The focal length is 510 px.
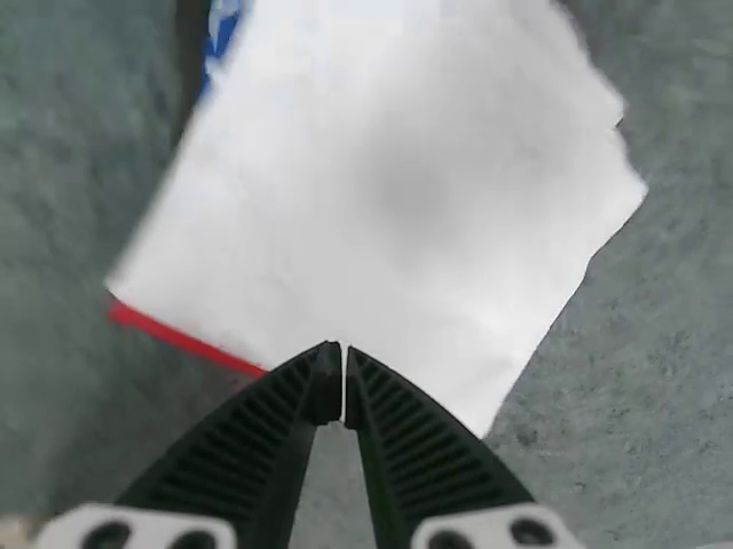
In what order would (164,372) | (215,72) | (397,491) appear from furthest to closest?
(164,372) > (215,72) > (397,491)

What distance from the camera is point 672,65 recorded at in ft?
0.958

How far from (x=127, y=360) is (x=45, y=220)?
7.6 cm

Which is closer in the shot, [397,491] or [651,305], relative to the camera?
[397,491]

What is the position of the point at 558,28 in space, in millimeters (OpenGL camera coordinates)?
(94, 129, -271)

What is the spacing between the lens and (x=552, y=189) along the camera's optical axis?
0.284m

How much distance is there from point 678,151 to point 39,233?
0.343 metres

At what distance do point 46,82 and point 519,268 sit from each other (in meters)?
0.244

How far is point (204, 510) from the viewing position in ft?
0.257

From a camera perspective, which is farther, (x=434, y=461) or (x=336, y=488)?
(x=336, y=488)

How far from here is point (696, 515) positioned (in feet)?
1.196

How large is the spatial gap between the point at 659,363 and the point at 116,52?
352 mm

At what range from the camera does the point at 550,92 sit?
0.274m

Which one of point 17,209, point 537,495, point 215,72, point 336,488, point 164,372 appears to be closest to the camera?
point 215,72

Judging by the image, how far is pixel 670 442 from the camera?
0.349 meters

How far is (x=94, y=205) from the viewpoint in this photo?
0.791 feet

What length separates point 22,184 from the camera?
0.763 feet

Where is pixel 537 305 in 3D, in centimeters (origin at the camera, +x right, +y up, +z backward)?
(9.1, -1.8, -29.5)

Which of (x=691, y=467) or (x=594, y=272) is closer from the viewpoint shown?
(x=594, y=272)

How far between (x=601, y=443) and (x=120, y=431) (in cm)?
28.7

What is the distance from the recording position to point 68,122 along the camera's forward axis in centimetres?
23.1

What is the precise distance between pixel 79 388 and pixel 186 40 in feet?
0.571

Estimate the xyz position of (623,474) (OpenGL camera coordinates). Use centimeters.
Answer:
(16.3, -13.2, -34.4)
